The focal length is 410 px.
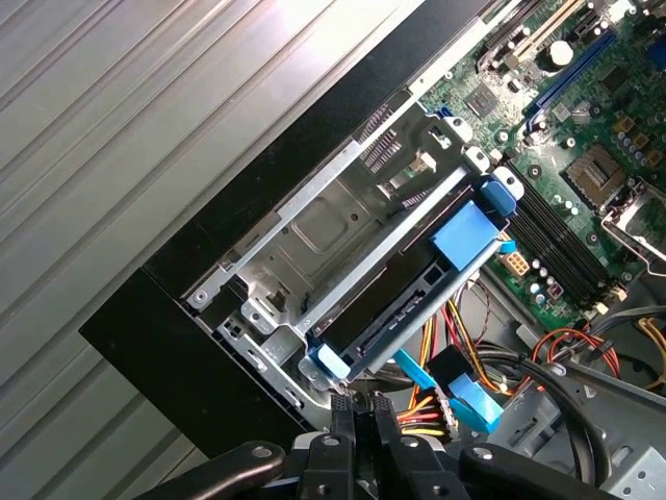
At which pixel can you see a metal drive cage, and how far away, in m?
(343, 223), 0.335 m

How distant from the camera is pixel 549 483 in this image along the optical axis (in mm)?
95

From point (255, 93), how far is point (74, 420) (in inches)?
11.79

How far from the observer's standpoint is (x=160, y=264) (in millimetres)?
158

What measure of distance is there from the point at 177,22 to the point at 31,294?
0.805ft

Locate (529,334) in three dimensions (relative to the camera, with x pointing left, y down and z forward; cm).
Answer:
(-16.2, 6.6, 33.8)

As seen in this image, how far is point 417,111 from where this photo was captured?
188 millimetres

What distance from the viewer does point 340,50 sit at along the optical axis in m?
0.339

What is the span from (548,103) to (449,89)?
8.5 centimetres

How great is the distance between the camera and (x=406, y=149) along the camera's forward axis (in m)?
0.233

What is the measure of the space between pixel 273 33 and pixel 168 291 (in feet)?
0.863

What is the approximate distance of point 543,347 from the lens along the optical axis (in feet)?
1.115

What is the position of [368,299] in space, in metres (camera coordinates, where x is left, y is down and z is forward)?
(-0.016, 0.020, 0.186)

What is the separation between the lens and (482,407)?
0.155 meters

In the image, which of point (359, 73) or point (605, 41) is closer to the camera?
point (359, 73)

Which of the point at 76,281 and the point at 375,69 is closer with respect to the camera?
the point at 375,69

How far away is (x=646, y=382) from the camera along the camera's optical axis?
0.352 meters

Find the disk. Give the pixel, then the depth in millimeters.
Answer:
(411, 286), 187 millimeters
